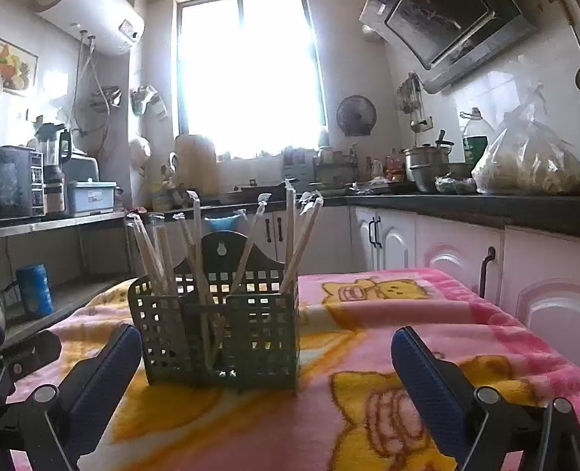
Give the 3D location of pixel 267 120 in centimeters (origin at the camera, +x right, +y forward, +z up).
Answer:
(-15.9, 221.9, 86.6)

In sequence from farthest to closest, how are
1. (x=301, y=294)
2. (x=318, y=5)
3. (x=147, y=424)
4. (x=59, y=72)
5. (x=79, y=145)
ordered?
(x=318, y=5), (x=79, y=145), (x=59, y=72), (x=301, y=294), (x=147, y=424)

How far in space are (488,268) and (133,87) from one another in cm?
229.8

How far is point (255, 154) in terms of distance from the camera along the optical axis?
2184 mm

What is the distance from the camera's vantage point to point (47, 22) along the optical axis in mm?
1070

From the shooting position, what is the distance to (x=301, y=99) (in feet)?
7.227

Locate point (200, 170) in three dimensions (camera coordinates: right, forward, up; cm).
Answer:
(-62.8, 210.0, 46.4)

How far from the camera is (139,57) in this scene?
189.6cm

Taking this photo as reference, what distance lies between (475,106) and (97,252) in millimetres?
2199

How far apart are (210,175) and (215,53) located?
107.3cm

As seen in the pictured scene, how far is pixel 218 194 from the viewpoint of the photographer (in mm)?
2128

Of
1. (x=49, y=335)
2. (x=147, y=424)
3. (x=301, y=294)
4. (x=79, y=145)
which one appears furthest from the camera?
(x=79, y=145)

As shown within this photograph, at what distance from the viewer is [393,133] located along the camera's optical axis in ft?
6.891

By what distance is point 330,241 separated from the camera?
1.664 metres

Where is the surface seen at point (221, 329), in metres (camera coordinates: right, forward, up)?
(-0.067, 0.289, -0.092)

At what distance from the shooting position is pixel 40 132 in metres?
0.972

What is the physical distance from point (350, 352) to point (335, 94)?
2.128m

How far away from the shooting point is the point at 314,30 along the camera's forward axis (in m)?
2.076

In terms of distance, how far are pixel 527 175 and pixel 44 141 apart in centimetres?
162.6

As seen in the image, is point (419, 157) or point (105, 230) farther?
point (105, 230)

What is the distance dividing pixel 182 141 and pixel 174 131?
13.3 cm

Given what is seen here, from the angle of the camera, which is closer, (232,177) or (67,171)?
(67,171)

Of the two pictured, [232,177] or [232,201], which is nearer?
[232,201]
